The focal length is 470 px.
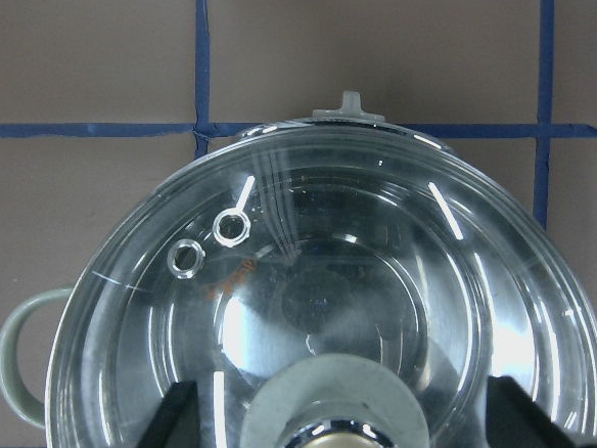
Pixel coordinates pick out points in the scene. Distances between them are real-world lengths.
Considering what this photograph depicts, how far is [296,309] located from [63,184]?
189mm

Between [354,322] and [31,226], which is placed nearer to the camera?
[354,322]

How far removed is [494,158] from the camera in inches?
12.97

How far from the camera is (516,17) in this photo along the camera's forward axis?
322 mm

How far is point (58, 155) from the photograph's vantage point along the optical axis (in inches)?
13.17

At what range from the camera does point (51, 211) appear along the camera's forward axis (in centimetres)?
33.8

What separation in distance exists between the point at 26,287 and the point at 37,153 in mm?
97

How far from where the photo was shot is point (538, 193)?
0.331 meters

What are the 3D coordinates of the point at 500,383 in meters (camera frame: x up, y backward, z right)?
(-0.046, -0.136, 0.058)

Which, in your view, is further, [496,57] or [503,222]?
[496,57]

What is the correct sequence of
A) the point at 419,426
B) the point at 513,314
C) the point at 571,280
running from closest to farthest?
the point at 419,426, the point at 571,280, the point at 513,314

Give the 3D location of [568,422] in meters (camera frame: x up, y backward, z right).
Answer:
(-0.090, -0.213, 0.122)

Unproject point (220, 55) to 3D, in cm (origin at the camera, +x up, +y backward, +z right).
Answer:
(11.6, -32.7, -5.4)

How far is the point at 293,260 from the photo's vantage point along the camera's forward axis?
282mm

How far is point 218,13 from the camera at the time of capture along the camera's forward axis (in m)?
0.325

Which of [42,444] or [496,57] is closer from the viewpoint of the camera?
[496,57]

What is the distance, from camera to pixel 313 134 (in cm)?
20.5

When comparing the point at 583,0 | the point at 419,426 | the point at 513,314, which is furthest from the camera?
the point at 583,0

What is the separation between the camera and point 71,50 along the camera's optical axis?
1.077 ft

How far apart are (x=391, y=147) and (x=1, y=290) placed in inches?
11.82

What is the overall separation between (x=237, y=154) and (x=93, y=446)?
0.143 meters

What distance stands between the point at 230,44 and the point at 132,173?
4.45 inches

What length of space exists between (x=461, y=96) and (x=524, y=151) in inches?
2.32
